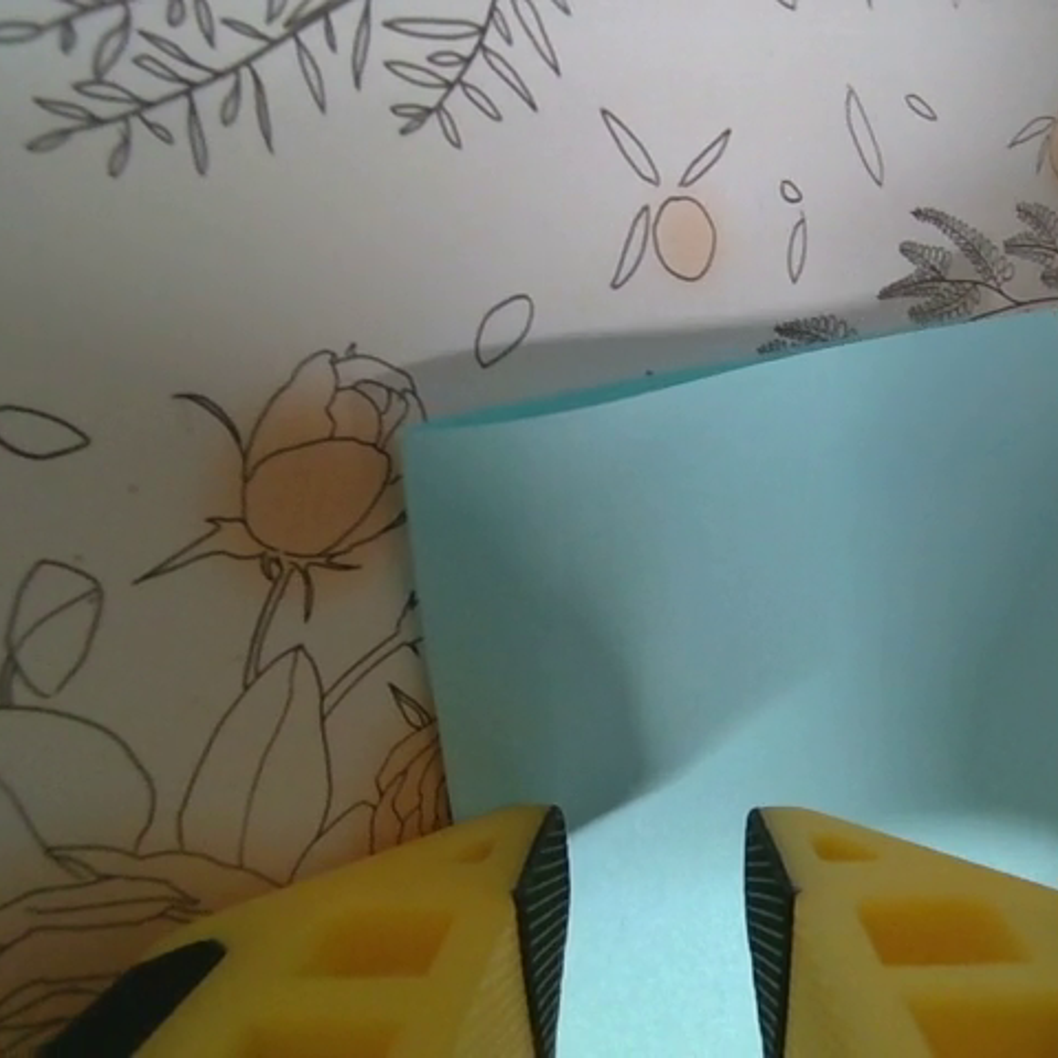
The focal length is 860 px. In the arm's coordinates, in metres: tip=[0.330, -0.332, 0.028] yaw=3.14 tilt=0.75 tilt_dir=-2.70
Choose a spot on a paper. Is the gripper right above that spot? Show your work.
Paper: at (763, 596)
Going straight down, the gripper lands at: (613, 819)
Gap right in the picture ≈ 0.022 m
Gap up in the picture ≈ 0.023 m
Picture right, in the arm's axes = (cos(yaw), sin(yaw)) = (cos(3.14), sin(3.14)) = (-1.000, 0.002)
Picture up, in the arm's axes = (-sin(yaw), cos(yaw)) = (-0.002, -1.000)
Move = gap right × picture right + gap up × picture up = 0.022 × (-1.000, 0.002) + 0.023 × (-0.002, -1.000) = (-0.022, -0.023) m
Target = tip + move = (0.330, -0.332) + (-0.022, -0.023) = (0.308, -0.355) m
Distance to move = √((-0.022)² + (-0.023)²) = 0.032 m
Lined up (within 0.02 m)? 0.032 ≥ 0.02, so no
